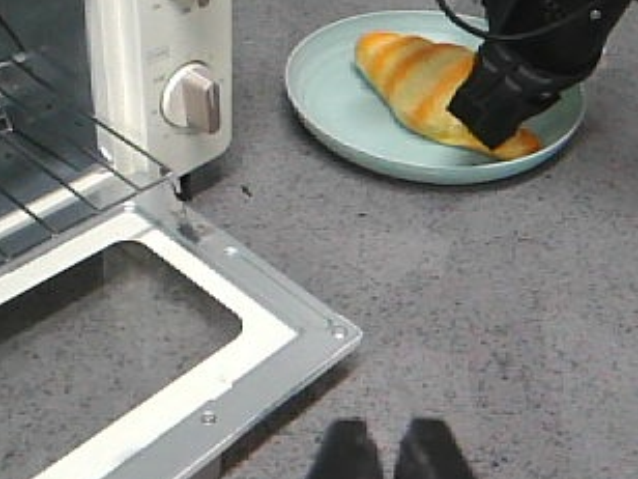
1. Estimate the camera's range to pixel <276, 19>. (in centimetres) Roughly is fine.
That's 76 cm.
2. depth from camera for pixel <293, 384>
(in centimetres) Roughly is fine.
44 cm.
3. Guess how far pixel <150, 206> is from the lens. (in centimetres) Roughly is fine.
Roughly 52 cm.
4. Is pixel <251, 137> nearer to the camera than pixel <620, 455>, or the other way round?
I'd say pixel <620, 455>.
5. Distance of pixel <496, 293> from the lens (centimetres)? Roughly is fine.
54 cm or so.
